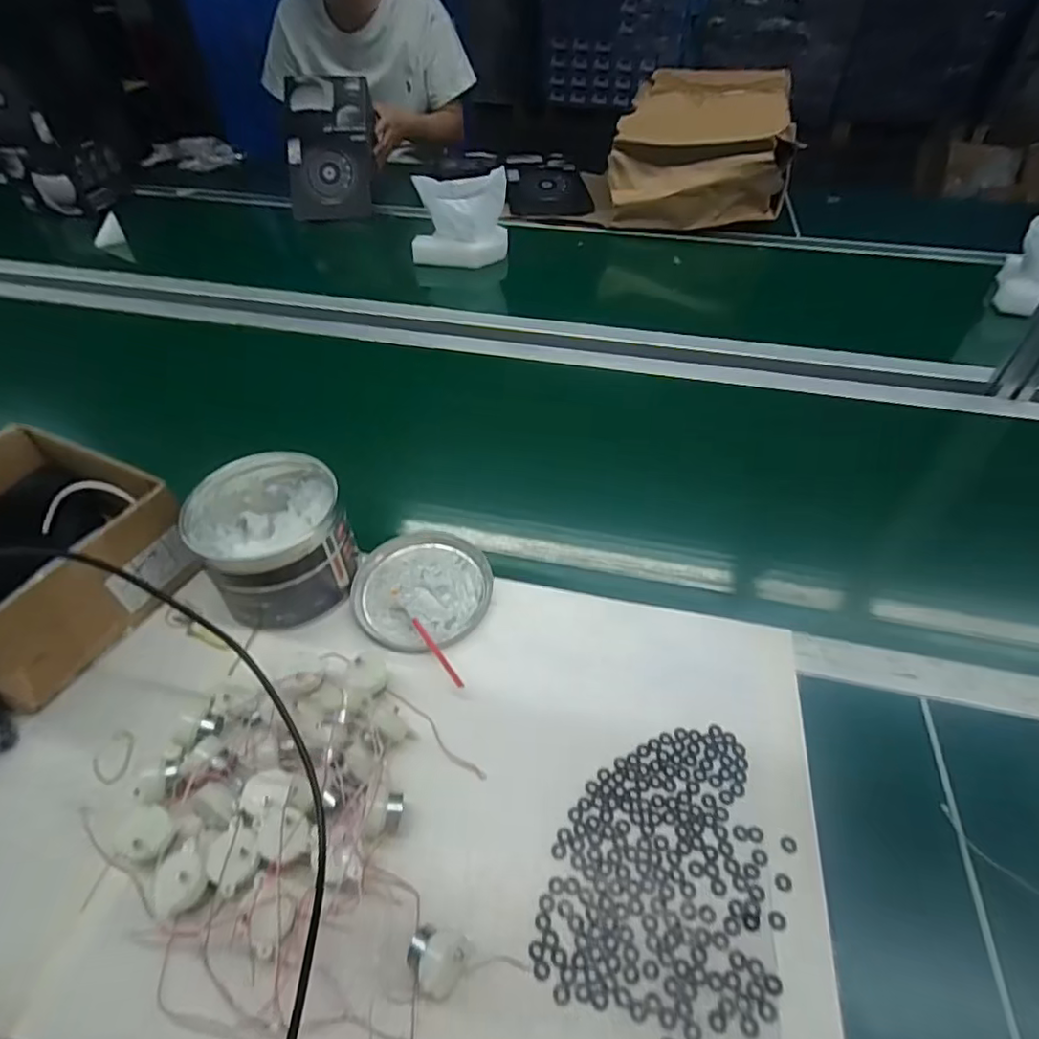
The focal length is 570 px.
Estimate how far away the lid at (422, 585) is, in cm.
55.6
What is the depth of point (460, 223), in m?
1.022
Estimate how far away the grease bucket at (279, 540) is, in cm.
52.5
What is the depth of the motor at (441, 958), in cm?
34.6
